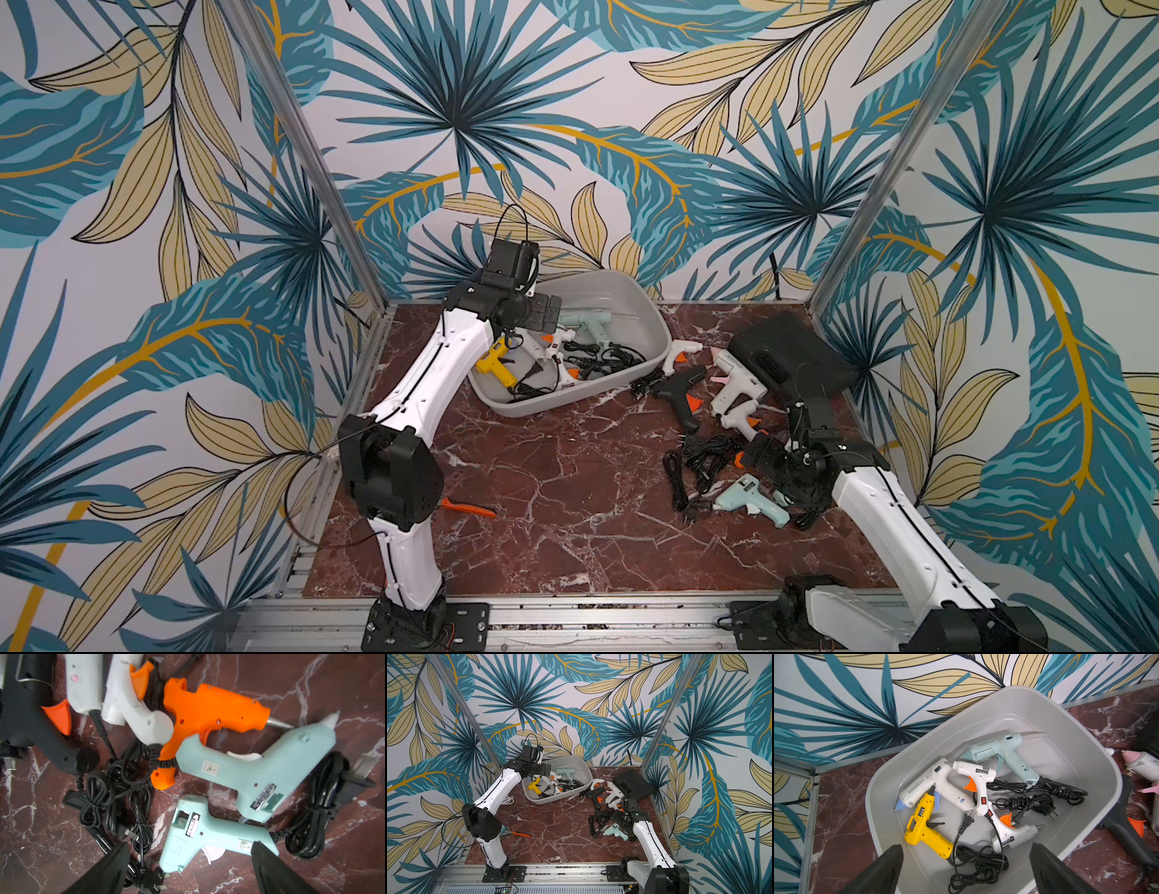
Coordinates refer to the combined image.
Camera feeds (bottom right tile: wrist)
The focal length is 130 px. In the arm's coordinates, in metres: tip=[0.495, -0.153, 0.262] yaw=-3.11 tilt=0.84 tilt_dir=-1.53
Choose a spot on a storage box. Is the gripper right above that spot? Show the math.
Storage box: at (1076, 737)
Going straight down, the gripper lands at: (967, 834)
Error right in the image ≈ 0.249 m
Error up in the image ≈ 0.192 m
Image right, in the arm's axes = (cos(yaw), sin(yaw)) = (cos(-3.11), sin(-3.11)) = (-1.000, -0.032)
Image up, in the arm's axes = (-sin(yaw), cos(yaw)) = (0.032, -1.000)
Move = error right × image right + error up × image up = 0.249 × (-1.000, -0.032) + 0.192 × (0.032, -1.000) = (-0.243, -0.200) m
Target = tip + move = (0.495, -0.153) + (-0.243, -0.200) = (0.252, -0.353) m
Length of the move = √((-0.243)² + (-0.200)²) = 0.315 m
Lined up (within 0.02 m)? 0.315 ≥ 0.02, so no
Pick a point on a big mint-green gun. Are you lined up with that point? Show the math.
Big mint-green gun: at (1003, 751)
Going straight down, the gripper lands at: (967, 834)
Error right in the image ≈ 0.090 m
Error up in the image ≈ 0.178 m
Image right, in the arm's axes = (cos(yaw), sin(yaw)) = (cos(-3.11), sin(-3.11)) = (-1.000, -0.032)
Image up, in the arm's axes = (-sin(yaw), cos(yaw)) = (0.032, -1.000)
Move = error right × image right + error up × image up = 0.090 × (-1.000, -0.032) + 0.178 × (0.032, -1.000) = (-0.084, -0.181) m
Target = tip + move = (0.495, -0.153) + (-0.084, -0.181) = (0.411, -0.334) m
Length of the move = √((-0.084)² + (-0.181)²) = 0.200 m
Lined up (within 0.02 m)? 0.200 ≥ 0.02, so no
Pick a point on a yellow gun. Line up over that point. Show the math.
Yellow gun: at (924, 826)
Going straight down, the gripper lands at: (967, 834)
Error right in the image ≈ -0.096 m
Error up in the image ≈ 0.016 m
Image right, in the arm's axes = (cos(yaw), sin(yaw)) = (cos(-3.11), sin(-3.11)) = (-1.000, -0.032)
Image up, in the arm's axes = (-sin(yaw), cos(yaw)) = (0.032, -1.000)
Move = error right × image right + error up × image up = -0.096 × (-1.000, -0.032) + 0.016 × (0.032, -1.000) = (0.097, -0.013) m
Target = tip + move = (0.495, -0.153) + (0.097, -0.013) = (0.592, -0.166) m
Length of the move = √(0.097² + (-0.013)²) = 0.098 m
Lined up before moving (within 0.02 m)? 0.098 ≥ 0.02, so no
